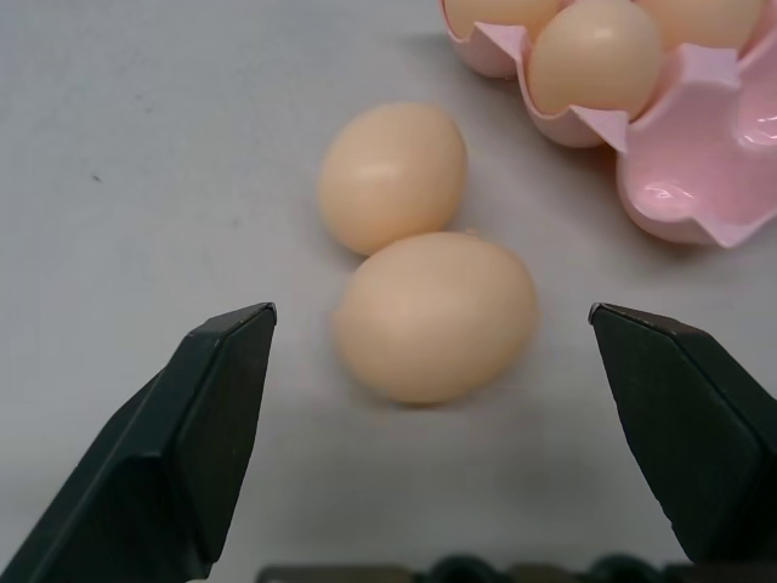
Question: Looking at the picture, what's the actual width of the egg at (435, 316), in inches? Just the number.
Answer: 1.8

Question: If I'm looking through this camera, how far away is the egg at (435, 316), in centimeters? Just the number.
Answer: 9.6

